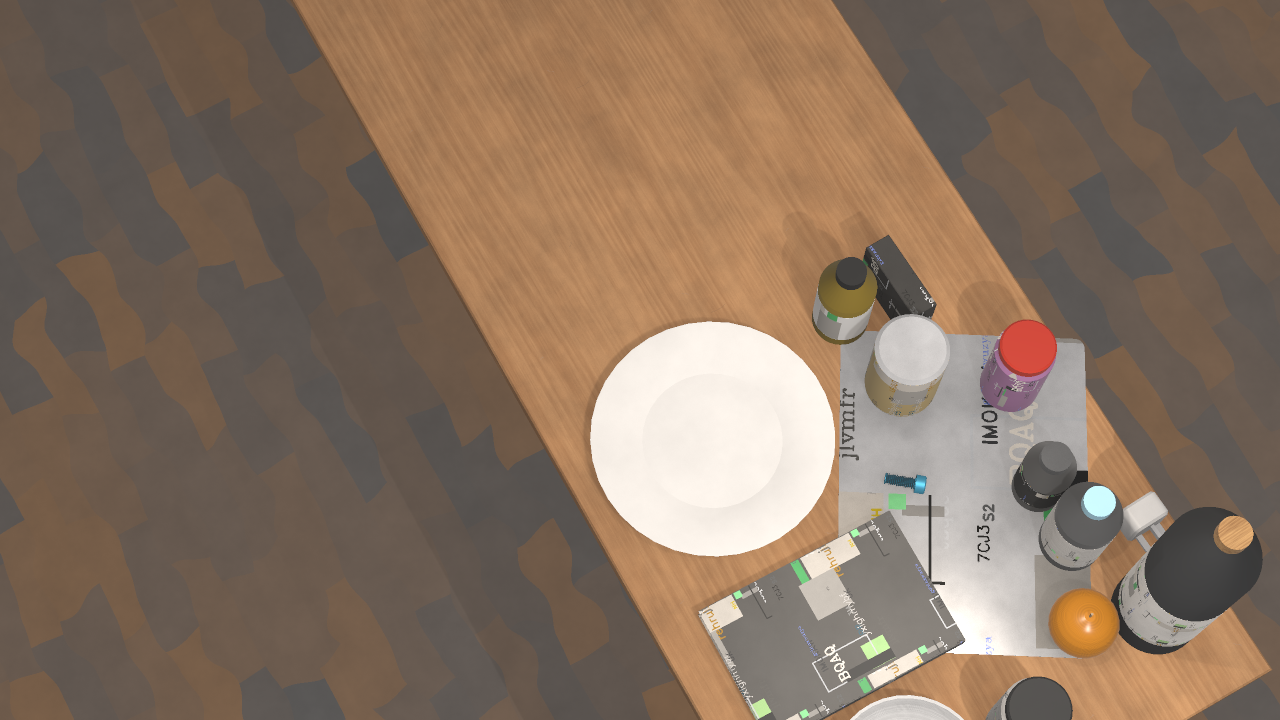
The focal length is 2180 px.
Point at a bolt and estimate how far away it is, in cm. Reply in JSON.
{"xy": [907, 482], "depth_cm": 218.7}
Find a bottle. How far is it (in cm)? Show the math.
Pixel: (1187, 579)
Edges: (1154, 543), (1217, 617)
Size in pixels = sqrt((1217 - 1154)**2 + (617 - 543)**2) = 97 px
True size ~ 8.7 cm
Distance = focal length * true size / size in pixels = 2180 * 8.7 / 97 = 195.5 cm
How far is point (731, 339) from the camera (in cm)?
223.6
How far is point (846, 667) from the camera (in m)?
2.122
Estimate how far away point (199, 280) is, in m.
3.050
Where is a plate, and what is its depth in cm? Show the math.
Pixel: (712, 438)
Edges: (590, 439), (834, 439)
Size in pixels = 834 - 590 = 244 px
True size ~ 24.6 cm
Distance = focal length * true size / size in pixels = 2180 * 24.6 / 244 = 219.8 cm
